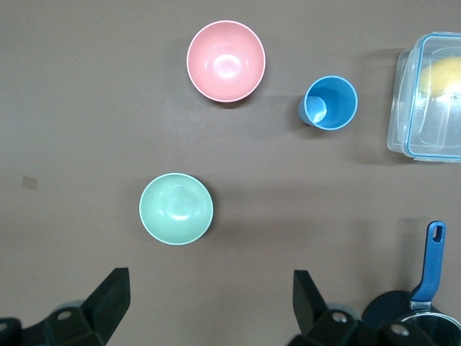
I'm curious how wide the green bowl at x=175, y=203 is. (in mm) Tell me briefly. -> The green bowl at x=175, y=203 is approximately 139 millimetres in width.
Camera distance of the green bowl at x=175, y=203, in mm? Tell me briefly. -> The range from the camera to the green bowl at x=175, y=203 is 561 millimetres.
